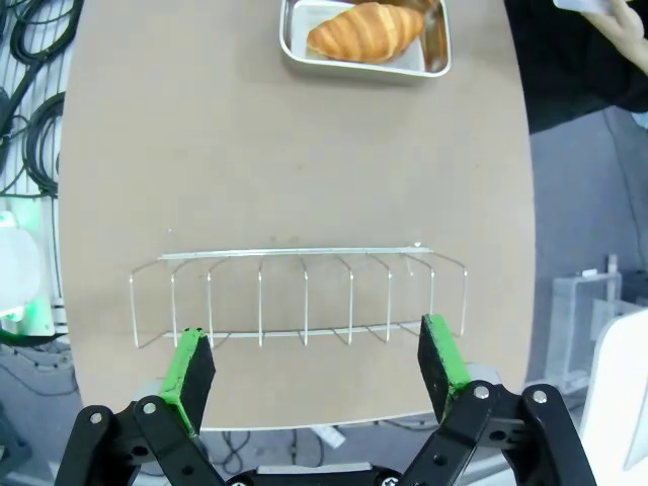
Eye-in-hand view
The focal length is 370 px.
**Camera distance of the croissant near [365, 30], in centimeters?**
34.7 centimeters

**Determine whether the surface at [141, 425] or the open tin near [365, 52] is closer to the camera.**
the surface at [141, 425]

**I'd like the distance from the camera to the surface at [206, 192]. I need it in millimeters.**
379 millimeters

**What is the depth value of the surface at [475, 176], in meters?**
0.417 meters

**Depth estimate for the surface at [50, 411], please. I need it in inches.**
45.4 inches

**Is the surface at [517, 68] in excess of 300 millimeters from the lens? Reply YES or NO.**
YES

